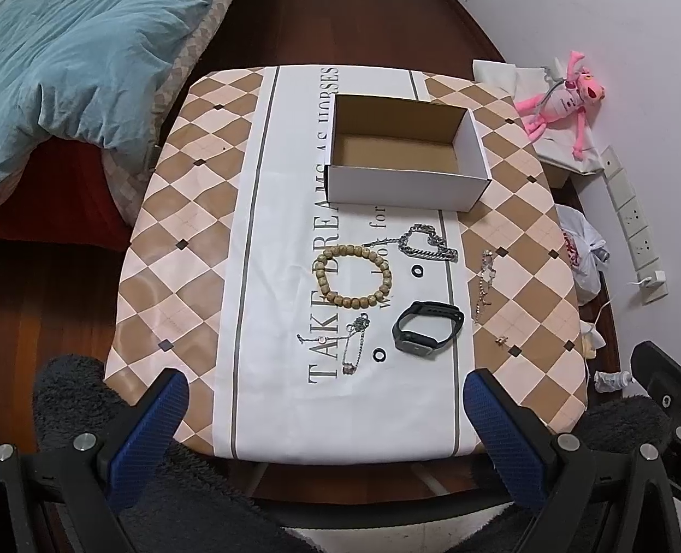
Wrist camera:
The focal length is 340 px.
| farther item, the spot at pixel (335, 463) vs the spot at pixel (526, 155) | the spot at pixel (526, 155) |
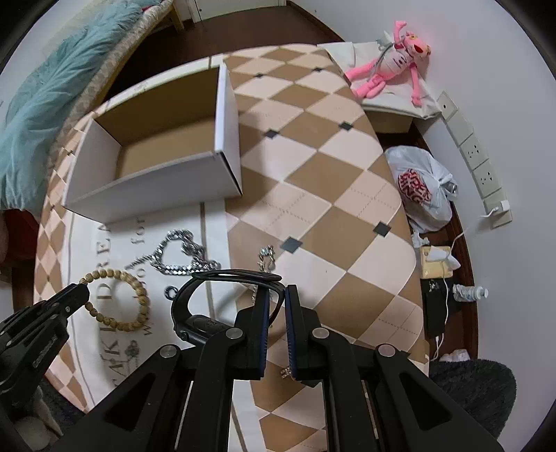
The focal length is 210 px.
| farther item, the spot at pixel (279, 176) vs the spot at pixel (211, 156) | the spot at pixel (279, 176) |
